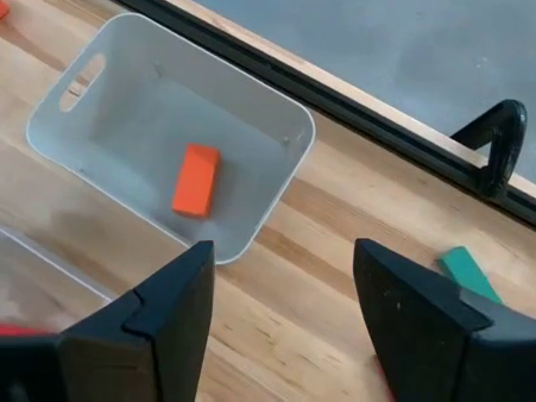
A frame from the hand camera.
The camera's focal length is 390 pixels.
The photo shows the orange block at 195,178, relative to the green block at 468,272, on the left.
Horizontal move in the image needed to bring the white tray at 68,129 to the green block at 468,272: right.
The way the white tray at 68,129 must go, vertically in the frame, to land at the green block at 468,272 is down.
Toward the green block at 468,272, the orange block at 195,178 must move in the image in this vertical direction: down.
